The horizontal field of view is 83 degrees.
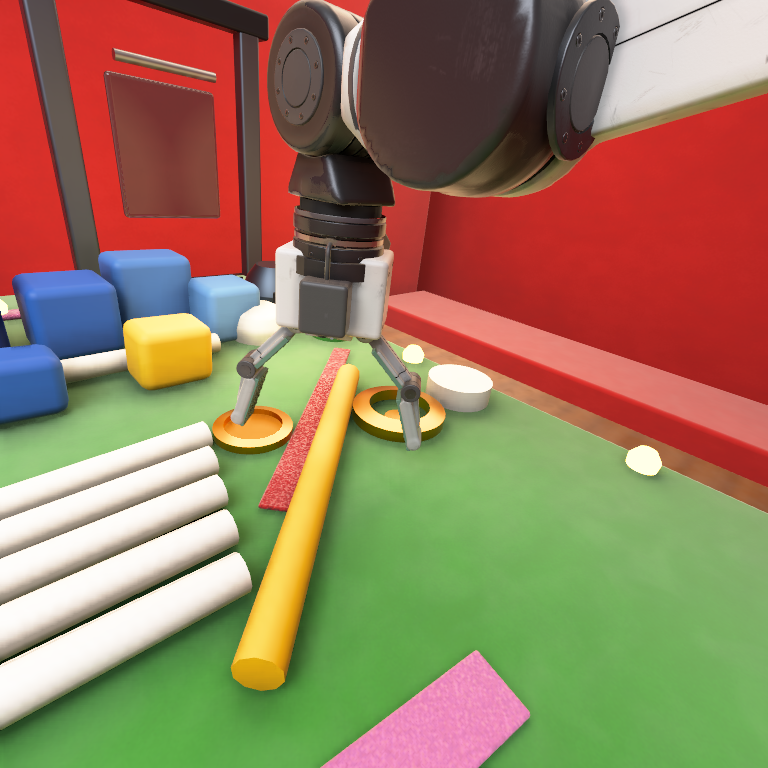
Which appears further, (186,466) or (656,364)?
(656,364)

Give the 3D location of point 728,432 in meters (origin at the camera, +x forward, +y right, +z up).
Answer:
(0.961, 0.769, -0.108)

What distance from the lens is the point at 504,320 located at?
5.099 feet

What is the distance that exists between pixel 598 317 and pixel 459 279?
2.150ft

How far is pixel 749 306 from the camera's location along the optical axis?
4.383 feet

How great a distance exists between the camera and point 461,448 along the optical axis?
0.443 m

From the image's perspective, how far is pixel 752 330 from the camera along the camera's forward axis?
1345mm

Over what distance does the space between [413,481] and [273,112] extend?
0.297 meters

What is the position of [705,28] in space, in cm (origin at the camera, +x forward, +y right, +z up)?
(15.8, 11.8, 13.0)

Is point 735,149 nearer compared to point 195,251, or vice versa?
point 195,251

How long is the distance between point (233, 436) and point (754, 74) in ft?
1.315

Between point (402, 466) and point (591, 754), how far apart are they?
0.235 metres

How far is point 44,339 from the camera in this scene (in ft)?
1.597

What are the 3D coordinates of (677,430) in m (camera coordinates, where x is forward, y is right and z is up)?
(1.008, 0.687, -0.109)

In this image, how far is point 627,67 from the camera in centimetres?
17.6

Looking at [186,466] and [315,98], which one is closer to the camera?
[315,98]

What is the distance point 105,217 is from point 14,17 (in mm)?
354

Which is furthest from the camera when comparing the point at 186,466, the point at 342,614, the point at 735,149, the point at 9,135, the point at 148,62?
the point at 735,149

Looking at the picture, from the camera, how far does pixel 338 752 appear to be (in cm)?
20.3

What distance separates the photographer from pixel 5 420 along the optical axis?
1.263ft

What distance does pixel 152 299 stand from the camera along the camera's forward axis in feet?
1.903

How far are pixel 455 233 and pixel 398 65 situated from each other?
1931 millimetres

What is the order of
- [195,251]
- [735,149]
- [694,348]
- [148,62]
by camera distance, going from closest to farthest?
[148,62] → [195,251] → [735,149] → [694,348]
